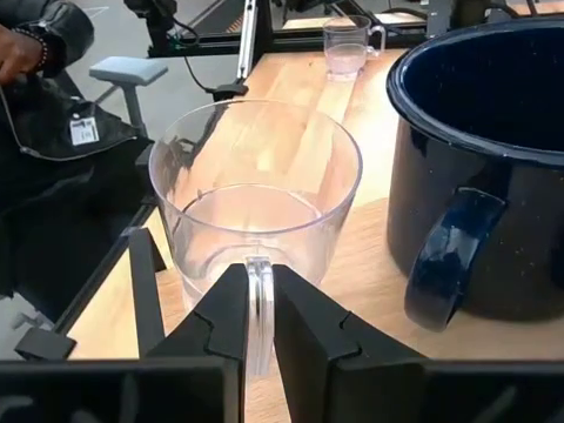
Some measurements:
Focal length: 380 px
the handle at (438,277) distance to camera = 11.8 centimetres
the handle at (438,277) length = 4.8 centimetres
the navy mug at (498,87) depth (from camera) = 16.9 centimetres
